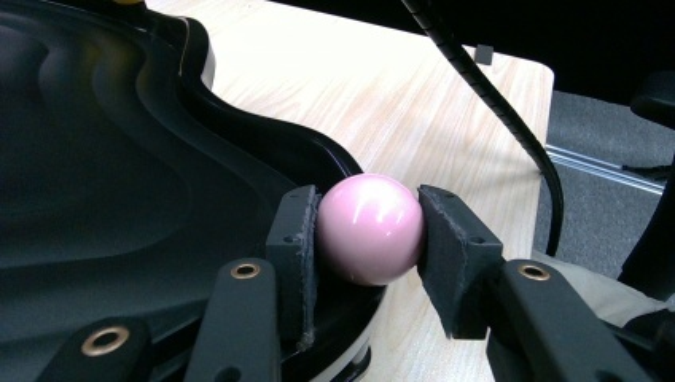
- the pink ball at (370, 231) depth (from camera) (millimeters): 88
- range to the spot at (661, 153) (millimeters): 1286
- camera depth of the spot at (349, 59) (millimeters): 418
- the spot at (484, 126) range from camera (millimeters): 340
